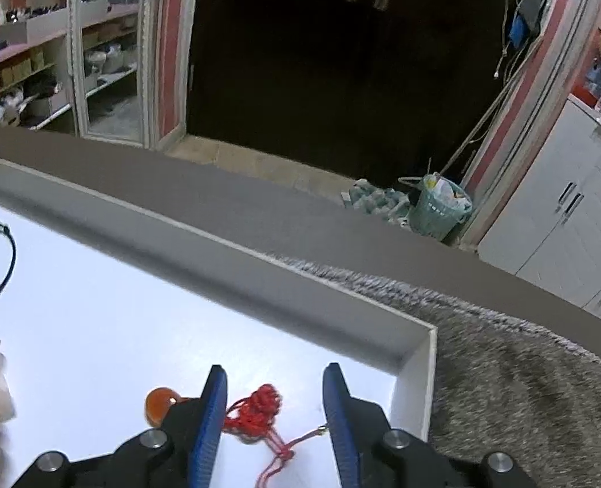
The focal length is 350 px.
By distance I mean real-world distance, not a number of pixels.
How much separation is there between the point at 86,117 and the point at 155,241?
1.70 m

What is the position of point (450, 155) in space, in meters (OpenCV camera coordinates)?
(0.734, -0.442, 1.585)

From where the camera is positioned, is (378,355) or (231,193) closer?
(378,355)

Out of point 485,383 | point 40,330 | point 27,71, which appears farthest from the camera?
point 27,71

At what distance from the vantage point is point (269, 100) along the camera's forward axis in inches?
62.61

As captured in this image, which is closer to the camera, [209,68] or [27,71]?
[27,71]

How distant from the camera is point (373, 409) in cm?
9.0

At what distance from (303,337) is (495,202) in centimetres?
146.5

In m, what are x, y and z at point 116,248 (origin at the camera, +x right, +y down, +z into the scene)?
(-0.110, 0.000, 0.192)

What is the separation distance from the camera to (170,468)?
0.06 metres

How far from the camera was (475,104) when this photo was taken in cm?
138.1

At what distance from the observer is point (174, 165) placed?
0.891 feet

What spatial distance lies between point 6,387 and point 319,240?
0.21 meters

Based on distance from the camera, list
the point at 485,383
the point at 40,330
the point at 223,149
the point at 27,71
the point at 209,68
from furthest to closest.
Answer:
the point at 223,149 > the point at 209,68 > the point at 27,71 > the point at 485,383 > the point at 40,330

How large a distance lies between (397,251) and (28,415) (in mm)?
261

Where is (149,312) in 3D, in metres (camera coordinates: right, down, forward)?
(-0.080, 0.035, 0.172)

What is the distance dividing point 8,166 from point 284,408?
0.787 ft

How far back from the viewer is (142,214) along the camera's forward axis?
0.18 m

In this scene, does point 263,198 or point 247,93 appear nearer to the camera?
point 263,198

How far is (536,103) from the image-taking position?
109.5 cm

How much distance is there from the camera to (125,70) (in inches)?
66.63

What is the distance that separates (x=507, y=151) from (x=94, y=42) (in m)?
2.02

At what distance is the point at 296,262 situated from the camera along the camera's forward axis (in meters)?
0.23
